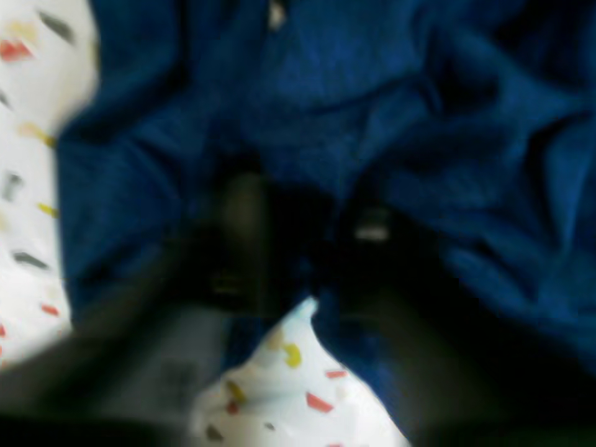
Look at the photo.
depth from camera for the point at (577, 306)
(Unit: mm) Somewhere near 112 mm.
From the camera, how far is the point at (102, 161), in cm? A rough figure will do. I'd estimate 12 cm.
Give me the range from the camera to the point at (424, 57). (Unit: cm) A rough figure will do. 10 cm, roughly.
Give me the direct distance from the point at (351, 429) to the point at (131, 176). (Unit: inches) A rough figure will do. About 6 in.
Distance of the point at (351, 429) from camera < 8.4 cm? nope
